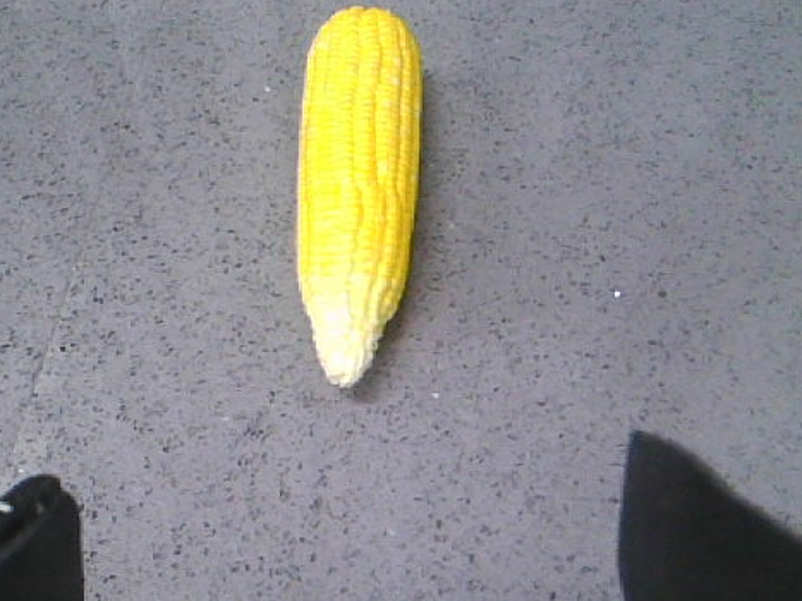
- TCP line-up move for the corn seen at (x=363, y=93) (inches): right by 0.2, then up by 1.1
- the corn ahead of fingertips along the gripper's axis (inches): 9.8
